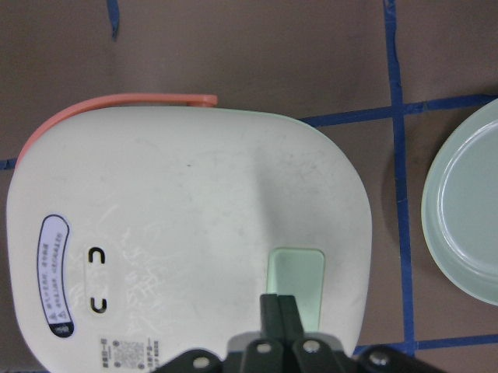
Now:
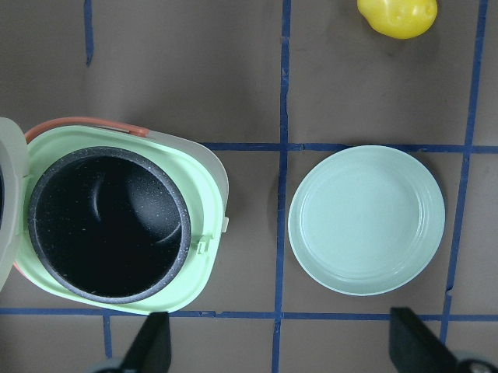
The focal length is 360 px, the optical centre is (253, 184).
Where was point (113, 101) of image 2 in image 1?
[154, 82]
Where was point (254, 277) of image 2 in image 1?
[373, 297]
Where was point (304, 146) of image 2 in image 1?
[428, 105]
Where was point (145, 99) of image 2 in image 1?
[197, 72]
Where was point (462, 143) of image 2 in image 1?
out of view
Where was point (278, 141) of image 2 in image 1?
[388, 103]
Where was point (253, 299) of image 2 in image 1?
[373, 328]
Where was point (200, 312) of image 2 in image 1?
hidden
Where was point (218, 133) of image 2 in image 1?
[302, 105]
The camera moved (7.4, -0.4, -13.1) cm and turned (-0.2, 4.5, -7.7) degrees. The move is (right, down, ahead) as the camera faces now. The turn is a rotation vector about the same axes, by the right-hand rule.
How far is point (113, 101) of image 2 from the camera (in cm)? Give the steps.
In image 1: (154, 82)
Lens distortion: small
Without the rotation = (154, 82) rotated by (0.2, -4.5, 7.7) degrees = (138, 64)
Disparity in y = 64 - 101 = -37 px
Pixels from centre = 64 - 184 = -120 px
Depth = (focal length * move down - pixels from centre * move ahead) / disparity = (360 * (-0.4) - (-120) * (-13.1)) / (-37) = (-144 - 1572) / (-37) = -1716 / (-37) = 46.4 cm
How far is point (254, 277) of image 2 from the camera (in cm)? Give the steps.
In image 1: (373, 297)
Lens distortion: small
Without the rotation = (373, 297) rotated by (0.2, -4.5, 7.7) degrees = (327, 306)
Disparity in x = 327 - 254 = 73 px
Pixels from centre = 327 - 253 = 74 px
Depth = (focal length * move right - pixels from centre * move ahead) / disparity = (360 * 7.4 - 74 * (-13.1)) / 73 = (2664 - (-969.4)) / 73 = 3633.4 / 73 = 49.8 cm
